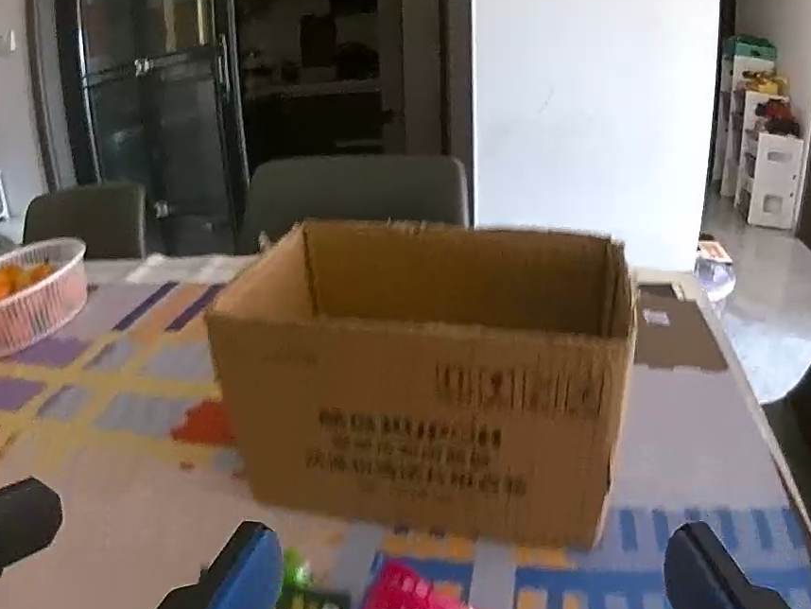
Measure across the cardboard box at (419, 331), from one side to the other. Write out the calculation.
Physical span ~ 20.1 cm
Edges: (400, 522), (430, 226)
Apparent span = sqrt((430 - 400)**2 + (522 - 226)**2) = 298 px
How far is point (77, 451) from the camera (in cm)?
41.8
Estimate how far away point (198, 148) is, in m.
1.626
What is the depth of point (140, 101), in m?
1.562
